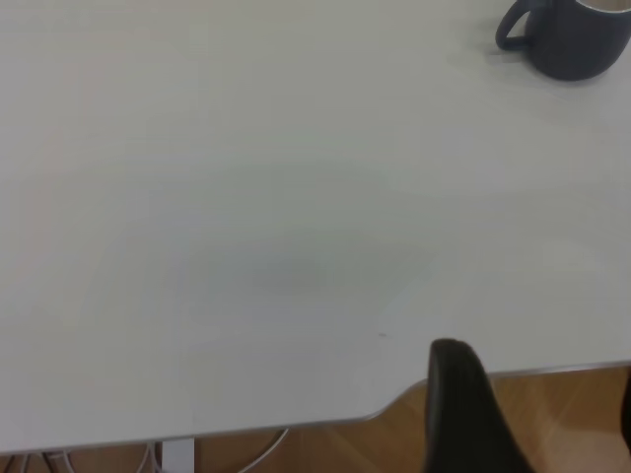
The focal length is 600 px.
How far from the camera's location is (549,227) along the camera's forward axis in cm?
51.6

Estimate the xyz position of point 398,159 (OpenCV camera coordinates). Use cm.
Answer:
(6.8, -7.6, 53.9)

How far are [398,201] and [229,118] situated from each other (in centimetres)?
17.2

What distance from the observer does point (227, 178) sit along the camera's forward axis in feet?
1.718

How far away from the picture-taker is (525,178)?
53.5 cm

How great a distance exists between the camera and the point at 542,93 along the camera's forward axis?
1.889 feet

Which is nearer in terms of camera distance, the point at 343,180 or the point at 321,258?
the point at 321,258

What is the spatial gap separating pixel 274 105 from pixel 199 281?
18.2 centimetres

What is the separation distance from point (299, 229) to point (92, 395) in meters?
0.202

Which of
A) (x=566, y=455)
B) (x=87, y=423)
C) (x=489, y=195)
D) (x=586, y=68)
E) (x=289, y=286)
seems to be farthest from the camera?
(x=566, y=455)

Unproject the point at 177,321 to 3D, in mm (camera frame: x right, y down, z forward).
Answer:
(-112, 61, 469)

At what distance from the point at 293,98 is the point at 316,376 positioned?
26.0 cm

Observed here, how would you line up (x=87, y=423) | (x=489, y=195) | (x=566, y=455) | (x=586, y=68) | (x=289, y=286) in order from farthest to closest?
(x=566, y=455)
(x=586, y=68)
(x=489, y=195)
(x=289, y=286)
(x=87, y=423)

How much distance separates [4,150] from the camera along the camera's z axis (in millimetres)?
526

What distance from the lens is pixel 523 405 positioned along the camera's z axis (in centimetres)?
149.0

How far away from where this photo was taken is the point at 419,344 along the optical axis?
469mm

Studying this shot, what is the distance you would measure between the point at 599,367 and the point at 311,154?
0.293 meters

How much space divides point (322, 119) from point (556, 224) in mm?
224

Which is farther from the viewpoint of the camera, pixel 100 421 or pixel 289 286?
pixel 289 286

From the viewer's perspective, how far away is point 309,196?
1.704 ft

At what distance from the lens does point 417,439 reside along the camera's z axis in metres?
1.459

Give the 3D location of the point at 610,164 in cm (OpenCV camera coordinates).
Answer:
(25.7, -7.1, 54.5)
